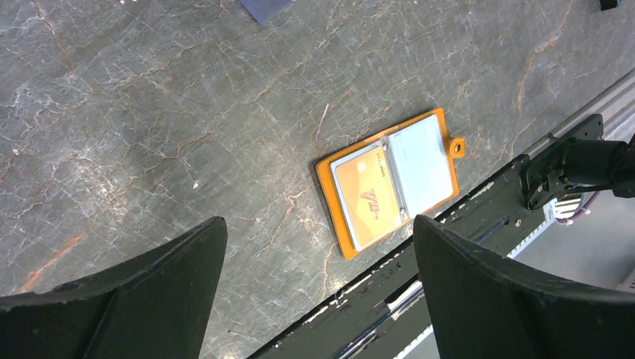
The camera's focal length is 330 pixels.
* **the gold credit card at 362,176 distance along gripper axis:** 12 centimetres
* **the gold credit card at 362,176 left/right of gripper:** right
